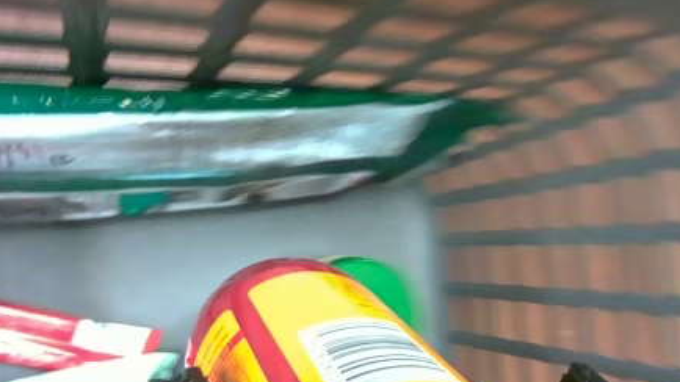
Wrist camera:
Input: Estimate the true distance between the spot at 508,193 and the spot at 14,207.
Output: 0.247 m
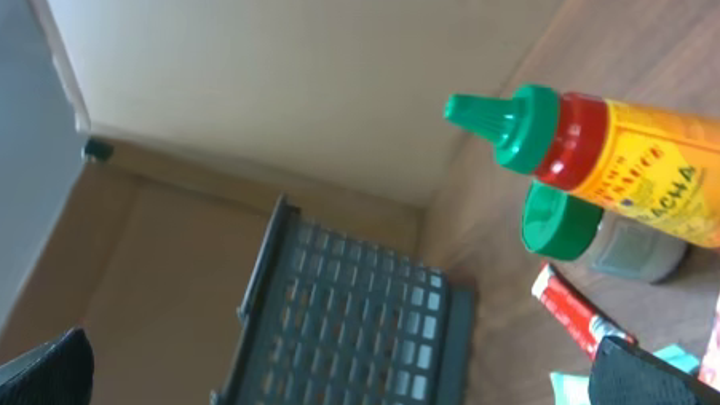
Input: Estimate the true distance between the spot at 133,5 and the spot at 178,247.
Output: 0.501 m
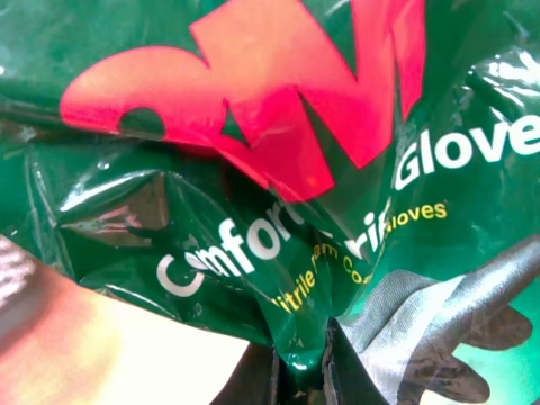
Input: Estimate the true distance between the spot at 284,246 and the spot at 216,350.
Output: 0.336 m
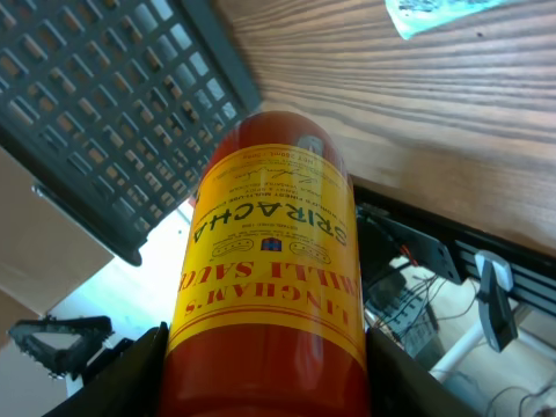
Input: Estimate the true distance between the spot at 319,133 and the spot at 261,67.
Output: 0.363 m
